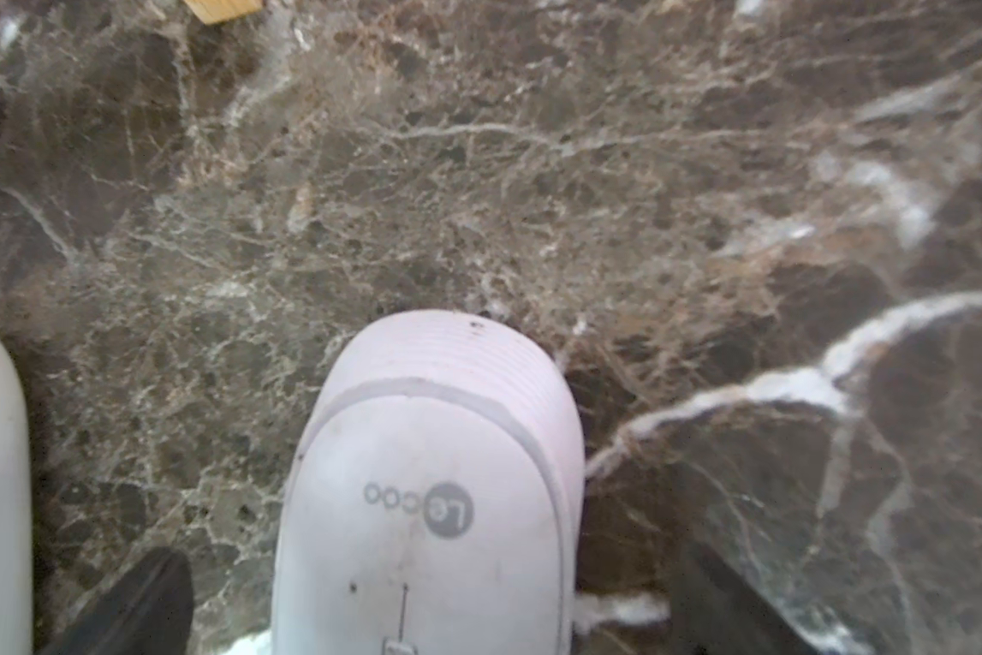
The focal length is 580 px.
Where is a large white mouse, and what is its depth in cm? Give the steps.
Location: (428, 538)
Endpoints: (280, 530), (574, 556)
Apparent span = sqrt((574 - 280)^2 + (556 - 530)^2) = 295 px
Actual span ≈ 5.6 cm
Distance = focal length * actual span / apparent span = 580 * 5.6 / 295 = 11.0 cm
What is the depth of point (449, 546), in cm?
10.3
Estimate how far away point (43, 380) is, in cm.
16.3
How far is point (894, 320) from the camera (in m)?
0.120
